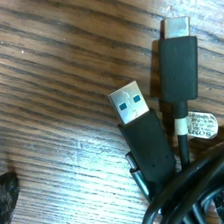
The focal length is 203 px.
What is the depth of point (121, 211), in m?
0.103
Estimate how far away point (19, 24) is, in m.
0.070
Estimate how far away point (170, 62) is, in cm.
6.9
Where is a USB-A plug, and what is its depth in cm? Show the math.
Pixel: (129, 104)
Endpoints: (123, 86), (164, 182)
Apparent size = √((164 - 123)² + (182 - 86)²) = 104 px
Physical size ≈ 4.2 cm
Depth = focal length × physical size / apparent size = 203 × 4.2 / 104 = 8.2 cm
